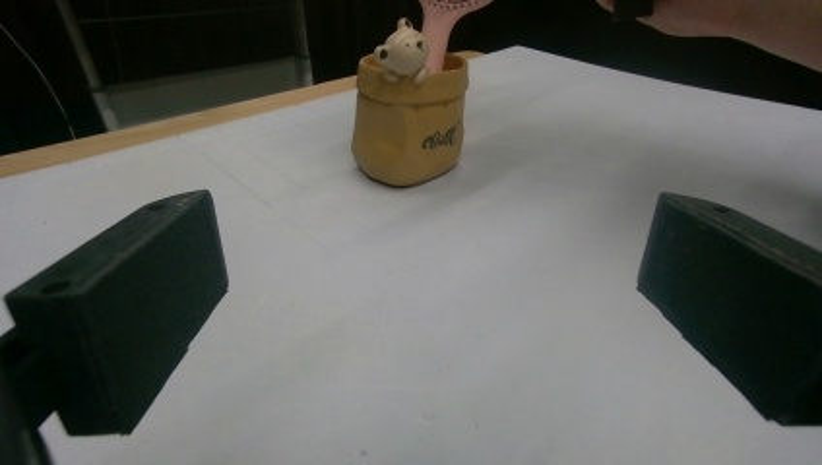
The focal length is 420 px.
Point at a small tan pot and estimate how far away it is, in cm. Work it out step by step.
Position in the image: (408, 124)
Endpoints: (403, 187), (412, 79)
Span in pixels = √((412 - 403)² + (187 - 79)²) = 108 px
Actual span ≈ 7.2 cm
Distance = focal length · actual span / span in pixels = 420 · 7.2 / 108 = 28.0 cm
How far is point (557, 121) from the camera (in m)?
0.422
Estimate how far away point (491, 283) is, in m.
0.222
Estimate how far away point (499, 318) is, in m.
0.202
